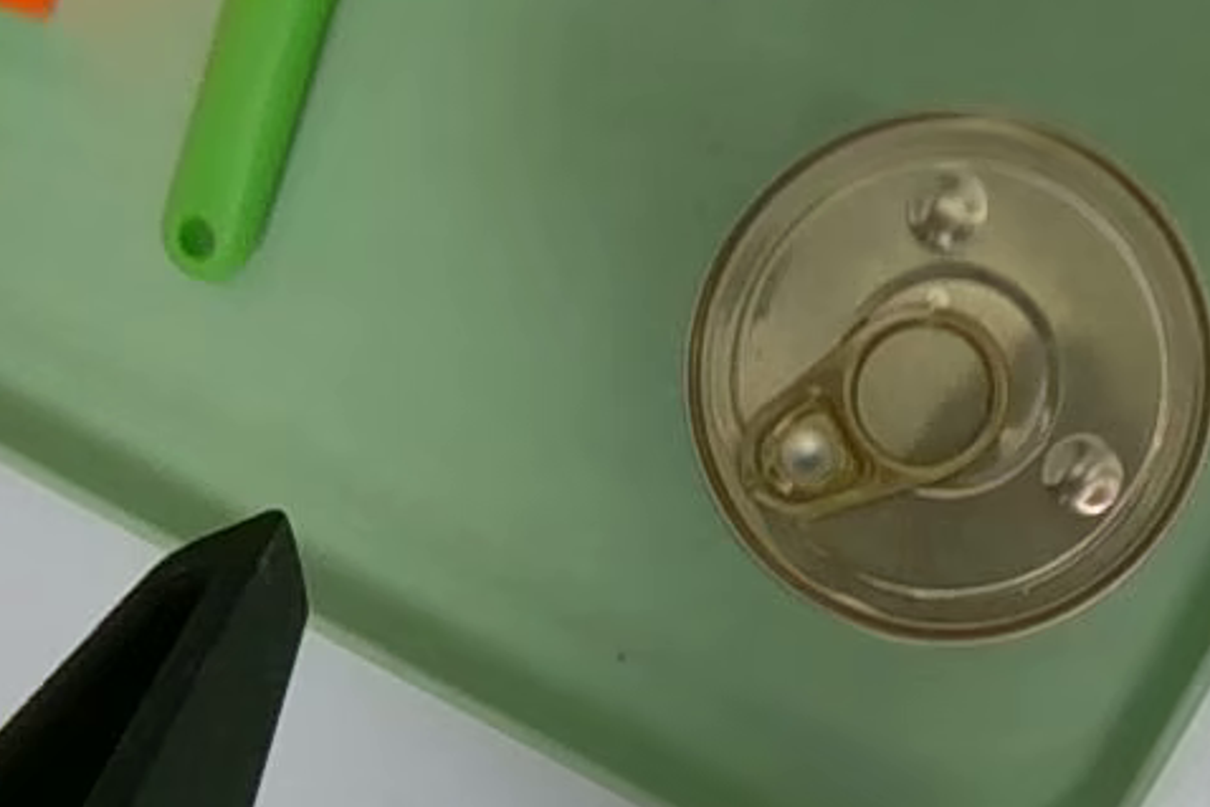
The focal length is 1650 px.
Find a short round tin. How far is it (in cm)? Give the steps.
Position in the image: (958, 312)
Edge pixels: (951, 115), (951, 638)
Size in the image = 638 - 115 = 523 px
True size ≈ 6.5 cm
Depth = focal length * true size / size in the image = 1650 * 6.5 / 523 = 20.5 cm
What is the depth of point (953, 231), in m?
0.197
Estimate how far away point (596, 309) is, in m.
0.249
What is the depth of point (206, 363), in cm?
25.9
